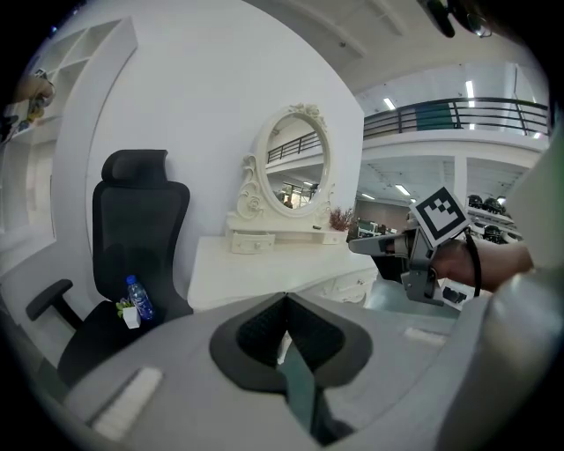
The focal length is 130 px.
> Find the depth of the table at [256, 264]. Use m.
0.43 metres, roughly.
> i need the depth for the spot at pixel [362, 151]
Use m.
2.63 metres.
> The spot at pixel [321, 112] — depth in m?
The depth is 0.69 metres.
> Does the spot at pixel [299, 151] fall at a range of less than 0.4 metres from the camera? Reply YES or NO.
NO
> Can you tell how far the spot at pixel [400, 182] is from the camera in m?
Approximately 3.22 metres.
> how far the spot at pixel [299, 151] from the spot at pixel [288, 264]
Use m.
Somewhere around 0.66 metres.
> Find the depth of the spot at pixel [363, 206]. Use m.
Looks like 4.94 metres.
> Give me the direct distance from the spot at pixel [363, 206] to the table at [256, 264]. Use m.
Best guess: 5.71 metres.
